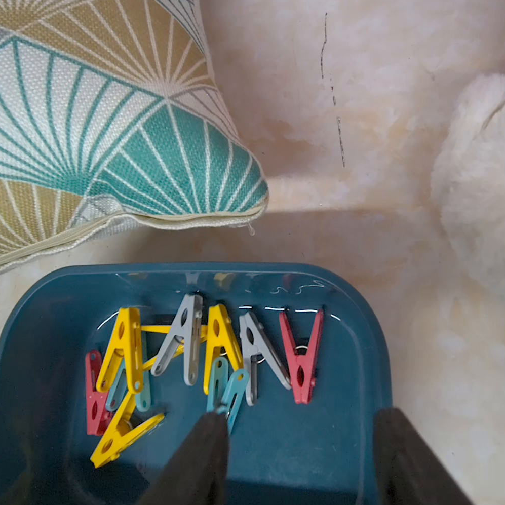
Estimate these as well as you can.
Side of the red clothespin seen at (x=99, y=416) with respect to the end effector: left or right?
Left.
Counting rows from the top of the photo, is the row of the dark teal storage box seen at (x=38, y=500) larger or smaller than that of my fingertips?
The row number is larger for the dark teal storage box seen at (x=38, y=500).
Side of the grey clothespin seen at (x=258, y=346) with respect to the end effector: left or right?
Left.
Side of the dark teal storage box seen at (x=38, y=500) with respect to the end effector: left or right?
Left.
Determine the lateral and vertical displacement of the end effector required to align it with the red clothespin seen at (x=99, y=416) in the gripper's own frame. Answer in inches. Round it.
Shift 6 inches left and 5 inches down.
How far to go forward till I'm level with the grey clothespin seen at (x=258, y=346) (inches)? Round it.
Approximately 5 inches.
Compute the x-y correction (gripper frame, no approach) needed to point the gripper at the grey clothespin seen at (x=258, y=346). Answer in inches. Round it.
1 inch left / 3 inches down.
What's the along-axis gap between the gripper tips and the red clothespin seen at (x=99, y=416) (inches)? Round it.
Approximately 4 inches.
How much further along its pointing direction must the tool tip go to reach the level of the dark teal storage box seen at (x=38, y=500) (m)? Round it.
Approximately 0.07 metres.
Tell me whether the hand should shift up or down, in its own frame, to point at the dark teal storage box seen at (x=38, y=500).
Down.
